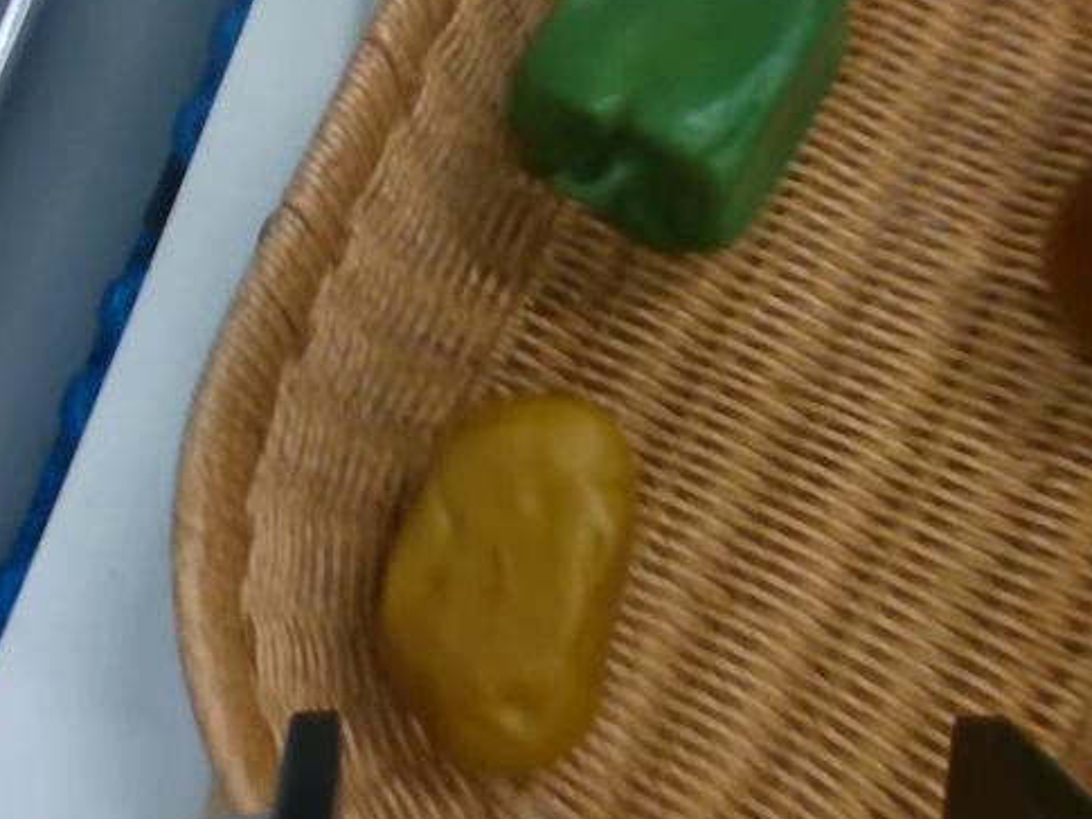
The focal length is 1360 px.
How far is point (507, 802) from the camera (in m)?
0.355
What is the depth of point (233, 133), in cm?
43.1
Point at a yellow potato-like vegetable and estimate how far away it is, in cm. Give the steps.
Pixel: (509, 583)
Edge pixels: (469, 771), (537, 397)
Span in the image = sqrt((537 - 469)**2 + (771 - 397)**2) = 380 px
Actual span ~ 9.3 cm
Distance from the camera = focal length * actual span / span in the image = 1360 * 9.3 / 380 = 33.3 cm
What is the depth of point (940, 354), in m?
0.362
